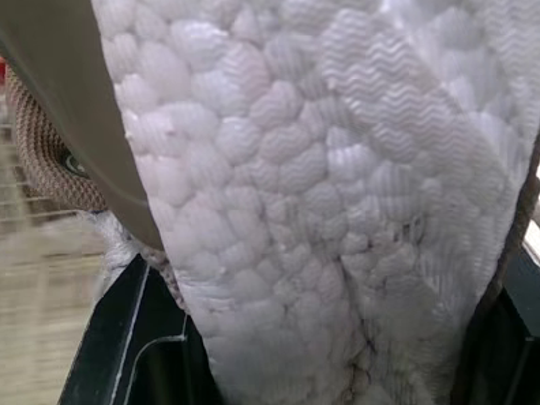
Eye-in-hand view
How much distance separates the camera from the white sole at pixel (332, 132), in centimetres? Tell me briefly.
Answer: Roughly 5.9 cm.
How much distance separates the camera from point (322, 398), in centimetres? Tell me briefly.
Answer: Roughly 6.8 cm.
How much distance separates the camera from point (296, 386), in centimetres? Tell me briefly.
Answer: Roughly 6.6 cm.
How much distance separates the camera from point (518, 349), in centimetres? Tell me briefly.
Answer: Roughly 6.1 cm.
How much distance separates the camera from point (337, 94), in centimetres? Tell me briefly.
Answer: Roughly 6.1 cm.
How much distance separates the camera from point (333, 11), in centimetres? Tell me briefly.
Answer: Roughly 6.0 cm.
